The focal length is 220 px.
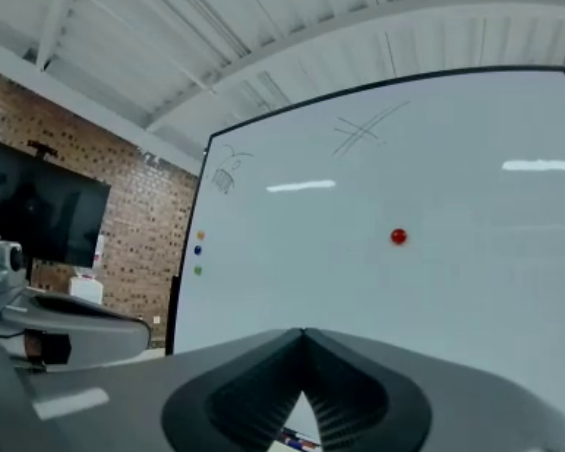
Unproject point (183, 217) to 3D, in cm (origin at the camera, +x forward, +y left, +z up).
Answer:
(308.6, 142.5, 11.8)

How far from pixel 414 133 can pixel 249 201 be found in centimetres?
48.2

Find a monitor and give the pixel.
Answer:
(28, 204)

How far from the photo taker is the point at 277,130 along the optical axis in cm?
67.6

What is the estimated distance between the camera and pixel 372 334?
38.4 centimetres

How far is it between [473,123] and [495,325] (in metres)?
0.419

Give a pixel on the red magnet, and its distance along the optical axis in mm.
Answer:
(400, 234), 403 mm

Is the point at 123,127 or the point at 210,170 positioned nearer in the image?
the point at 210,170

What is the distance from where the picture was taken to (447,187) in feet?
1.206

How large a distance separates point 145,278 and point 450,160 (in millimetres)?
3252

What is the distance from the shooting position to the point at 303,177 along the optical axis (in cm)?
57.2

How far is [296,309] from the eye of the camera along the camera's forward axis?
489 millimetres

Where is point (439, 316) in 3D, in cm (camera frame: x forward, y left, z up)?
(32.5, -27.8, -16.8)

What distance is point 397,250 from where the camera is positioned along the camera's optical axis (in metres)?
0.399

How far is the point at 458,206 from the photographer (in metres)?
0.348

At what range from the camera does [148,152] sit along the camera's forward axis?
263.8 centimetres

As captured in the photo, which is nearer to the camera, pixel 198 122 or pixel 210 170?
pixel 210 170

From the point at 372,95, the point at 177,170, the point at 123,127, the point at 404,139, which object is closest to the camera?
the point at 404,139

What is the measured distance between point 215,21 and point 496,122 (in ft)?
6.615
